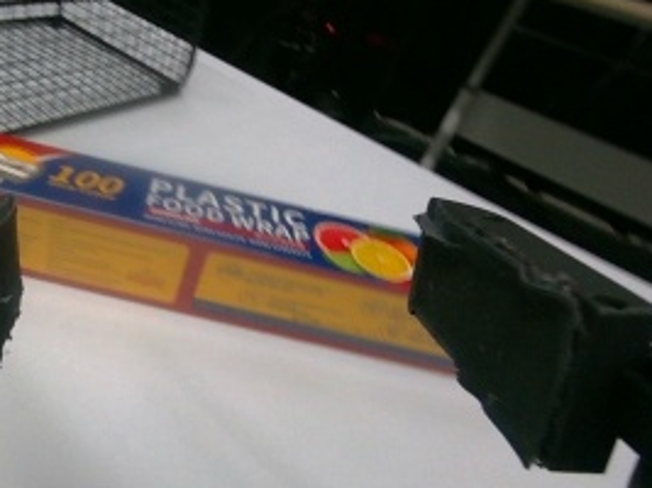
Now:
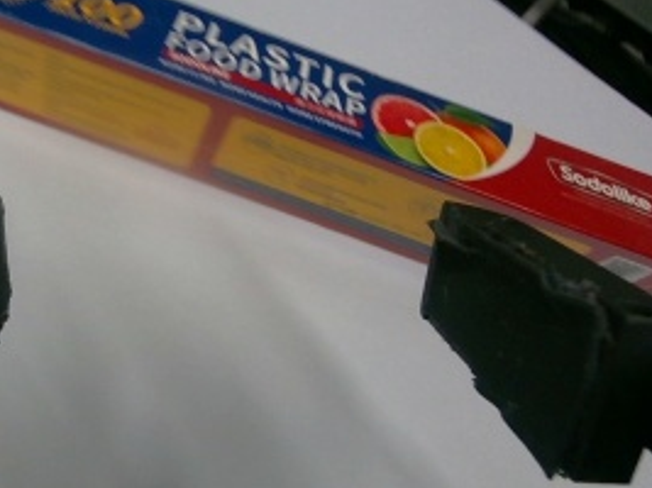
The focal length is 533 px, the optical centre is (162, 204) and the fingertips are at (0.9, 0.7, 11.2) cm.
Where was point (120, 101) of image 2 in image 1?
[113, 251]
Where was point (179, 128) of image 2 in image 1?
[164, 268]
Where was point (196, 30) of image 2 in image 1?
[167, 191]
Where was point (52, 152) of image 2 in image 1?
[55, 303]
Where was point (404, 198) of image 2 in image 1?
[355, 303]
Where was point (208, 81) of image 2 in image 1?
[184, 227]
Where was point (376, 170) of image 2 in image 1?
[327, 281]
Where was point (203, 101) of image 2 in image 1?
[182, 242]
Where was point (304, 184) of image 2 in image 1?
[272, 302]
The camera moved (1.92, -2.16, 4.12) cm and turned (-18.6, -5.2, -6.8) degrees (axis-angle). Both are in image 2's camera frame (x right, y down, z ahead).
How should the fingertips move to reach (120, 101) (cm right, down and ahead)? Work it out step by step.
In image 1: (113, 251)
Lens distortion: small
Corrected for the turn = (113, 251) rotated by (18.6, 5.2, 6.8) degrees = (166, 72)
Disparity in x = 166 − 120 = 46 px
Pixels from centre = 166 − 162 = 4 px
Depth = (focal length × move right − pixels from centre × move ahead) ÷ disparity = (533 × 1.92 − 4 × 4.12) ÷ 46 = (1023.36 − 16.48) ÷ 46 = 1006.88 ÷ 46 = 21.9 cm
Right of the camera = (x − centre x) × depth ÷ focal length = (120 − 162) × 21.9 ÷ 533 = -1.7 cm
Down from the camera = (y − centre y) × depth ÷ focal length = (101 − 204) × 21.9 ÷ 533 = -4.2 cm
Offset = (right, down, depth) − fingertips = (-1.7, -4.2, 21.9) − (0.9, 0.7, 11.2) = (-2.6, -4.9, 10.7) cm
Is that point where the fingertips would close? no
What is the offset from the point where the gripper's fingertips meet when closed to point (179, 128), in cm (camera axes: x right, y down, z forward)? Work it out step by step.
In image 1: (164, 268)
Lens distortion: small
Corrected for the turn = (164, 268) rotated by (18.6, 5.2, 6.8) degrees = (216, 96)
Disparity in x = 216 − 179 = 37 px
Pixels from centre = 216 − 162 = 54 px
Depth = (focal length × move right − pixels from centre × move ahead) ÷ disparity = (533 × 1.92 − 54 × 4.12) ÷ 37 = (1023.36 − 222.48) ÷ 37 = 800.88 ÷ 37 = 21.6 cm
Right of the camera = (x − centre x) × depth ÷ focal length = (179 − 162) × 21.6 ÷ 533 = 0.7 cm
Down from the camera = (y − centre y) × depth ÷ focal length = (128 − 204) × 21.6 ÷ 533 = -3.1 cm
Offset = (right, down, depth) − fingertips = (0.7, -3.1, 21.6) − (0.9, 0.7, 11.2) = (-0.2, -3.8, 10.4) cm
Is that point where the fingertips would close? no
